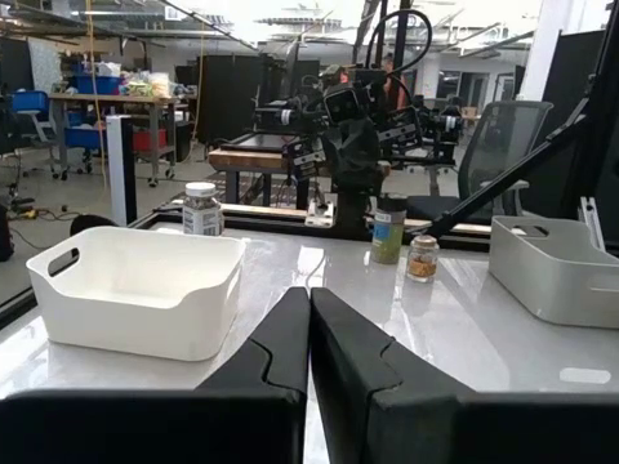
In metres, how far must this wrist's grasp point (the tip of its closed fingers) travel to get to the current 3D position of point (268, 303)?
0.40

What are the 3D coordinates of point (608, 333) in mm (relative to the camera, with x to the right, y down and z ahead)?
(336, 115, 498)

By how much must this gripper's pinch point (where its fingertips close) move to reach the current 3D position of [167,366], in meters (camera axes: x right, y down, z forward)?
(-0.131, 0.103, 0.260)

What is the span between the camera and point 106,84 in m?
4.12

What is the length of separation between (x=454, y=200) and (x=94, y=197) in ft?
10.71

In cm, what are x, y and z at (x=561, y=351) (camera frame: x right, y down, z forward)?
(26.0, 12.4, 45.2)

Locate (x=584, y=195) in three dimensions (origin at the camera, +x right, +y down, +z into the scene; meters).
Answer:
(0.435, -0.058, 0.698)

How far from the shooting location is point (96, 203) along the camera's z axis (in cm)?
372.1

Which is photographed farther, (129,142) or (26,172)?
(26,172)

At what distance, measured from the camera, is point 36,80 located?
13.732 feet

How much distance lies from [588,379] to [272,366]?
45.1 cm

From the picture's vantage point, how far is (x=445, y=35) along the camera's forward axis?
12.567 feet

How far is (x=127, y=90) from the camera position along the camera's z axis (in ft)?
13.48

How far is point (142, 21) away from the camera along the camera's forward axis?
4.13 metres

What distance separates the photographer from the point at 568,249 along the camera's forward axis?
64.6 cm

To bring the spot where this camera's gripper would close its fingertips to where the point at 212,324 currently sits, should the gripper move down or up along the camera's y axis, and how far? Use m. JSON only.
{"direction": "down", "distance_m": 0.065}

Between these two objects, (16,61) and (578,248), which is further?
(16,61)

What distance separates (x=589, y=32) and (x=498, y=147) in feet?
6.78

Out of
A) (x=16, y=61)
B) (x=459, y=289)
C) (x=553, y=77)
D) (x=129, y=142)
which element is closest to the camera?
(x=459, y=289)

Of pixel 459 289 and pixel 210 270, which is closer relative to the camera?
pixel 210 270

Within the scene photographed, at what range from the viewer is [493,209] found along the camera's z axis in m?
2.07

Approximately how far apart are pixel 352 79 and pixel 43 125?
4.84 m

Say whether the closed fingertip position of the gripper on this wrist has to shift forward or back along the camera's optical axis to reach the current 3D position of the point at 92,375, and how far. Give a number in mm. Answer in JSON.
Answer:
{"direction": "forward", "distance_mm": 237}

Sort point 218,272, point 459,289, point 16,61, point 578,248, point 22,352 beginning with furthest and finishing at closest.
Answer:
1. point 16,61
2. point 578,248
3. point 459,289
4. point 218,272
5. point 22,352

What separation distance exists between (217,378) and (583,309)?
54.6cm

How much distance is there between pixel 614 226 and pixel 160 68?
4245 millimetres

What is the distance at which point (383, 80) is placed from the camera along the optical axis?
61.1cm
